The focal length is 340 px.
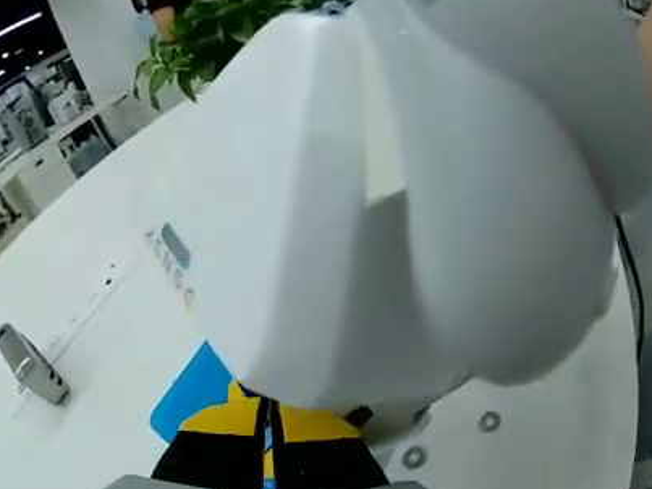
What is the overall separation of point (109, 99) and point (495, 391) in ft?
10.849

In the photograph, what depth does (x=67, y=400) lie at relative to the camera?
0.257 meters

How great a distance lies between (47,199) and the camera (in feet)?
5.918

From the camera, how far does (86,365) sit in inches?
11.48

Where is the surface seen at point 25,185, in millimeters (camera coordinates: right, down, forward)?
(-2036, -397, 1633)

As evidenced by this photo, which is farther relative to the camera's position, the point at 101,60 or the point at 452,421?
the point at 101,60

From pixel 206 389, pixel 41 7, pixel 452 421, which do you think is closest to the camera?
pixel 452 421

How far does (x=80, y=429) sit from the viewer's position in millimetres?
230

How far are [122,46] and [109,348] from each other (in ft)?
9.424

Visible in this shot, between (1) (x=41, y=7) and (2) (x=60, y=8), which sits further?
(1) (x=41, y=7)

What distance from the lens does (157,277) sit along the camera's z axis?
14.90 inches

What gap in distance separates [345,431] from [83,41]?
3564mm

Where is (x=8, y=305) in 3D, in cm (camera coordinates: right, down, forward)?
(-55.9, 11.9, 40.7)

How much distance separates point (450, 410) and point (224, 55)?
605 mm

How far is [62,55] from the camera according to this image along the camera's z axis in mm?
3285

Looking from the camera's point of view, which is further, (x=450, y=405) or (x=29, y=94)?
(x=29, y=94)

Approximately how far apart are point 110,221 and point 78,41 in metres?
3.122

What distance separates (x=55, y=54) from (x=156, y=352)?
5.507 m

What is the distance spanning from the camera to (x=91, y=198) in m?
0.642

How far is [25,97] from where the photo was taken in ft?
10.351

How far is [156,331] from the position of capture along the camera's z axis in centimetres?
31.4

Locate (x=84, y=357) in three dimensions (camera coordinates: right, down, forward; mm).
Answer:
(-266, 133, 300)

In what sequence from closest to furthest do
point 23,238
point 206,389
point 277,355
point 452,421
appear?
point 277,355
point 452,421
point 206,389
point 23,238
